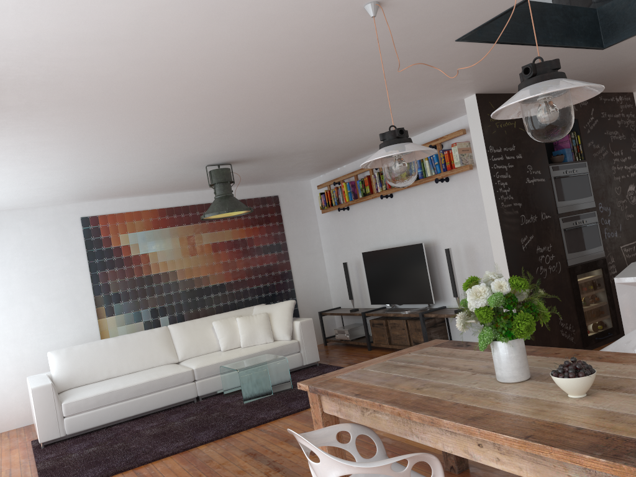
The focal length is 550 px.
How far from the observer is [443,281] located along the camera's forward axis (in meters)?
6.32

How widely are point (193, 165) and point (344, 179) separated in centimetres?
241

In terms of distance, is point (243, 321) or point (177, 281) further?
point (177, 281)

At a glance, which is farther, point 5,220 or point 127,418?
point 5,220

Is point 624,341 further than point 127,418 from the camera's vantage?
No

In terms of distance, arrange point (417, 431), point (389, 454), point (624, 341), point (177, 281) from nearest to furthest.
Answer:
1. point (417, 431)
2. point (624, 341)
3. point (389, 454)
4. point (177, 281)

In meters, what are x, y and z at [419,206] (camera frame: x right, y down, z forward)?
(1.20, -0.38, 6.50)

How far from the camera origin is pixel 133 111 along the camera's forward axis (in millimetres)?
3651

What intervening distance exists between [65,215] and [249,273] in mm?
2522

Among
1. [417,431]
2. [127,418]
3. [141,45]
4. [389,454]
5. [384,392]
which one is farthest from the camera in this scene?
[127,418]

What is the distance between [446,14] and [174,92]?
1.67 metres

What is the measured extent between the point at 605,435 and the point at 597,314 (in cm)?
428

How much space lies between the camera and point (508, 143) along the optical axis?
4.99m

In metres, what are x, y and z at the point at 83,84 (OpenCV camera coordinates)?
(-1.29, -0.85, 3.03)

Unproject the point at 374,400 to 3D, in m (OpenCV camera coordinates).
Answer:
(0.23, 0.66, 2.26)

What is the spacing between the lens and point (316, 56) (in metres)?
3.24

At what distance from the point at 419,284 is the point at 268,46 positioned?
405cm

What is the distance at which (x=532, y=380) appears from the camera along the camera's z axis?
2145 mm

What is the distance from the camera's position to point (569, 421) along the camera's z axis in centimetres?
167

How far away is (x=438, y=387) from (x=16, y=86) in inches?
102

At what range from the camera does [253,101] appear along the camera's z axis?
12.8 feet

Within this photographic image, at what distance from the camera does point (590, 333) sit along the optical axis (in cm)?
526

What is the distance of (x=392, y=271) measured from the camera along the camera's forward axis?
22.3 ft
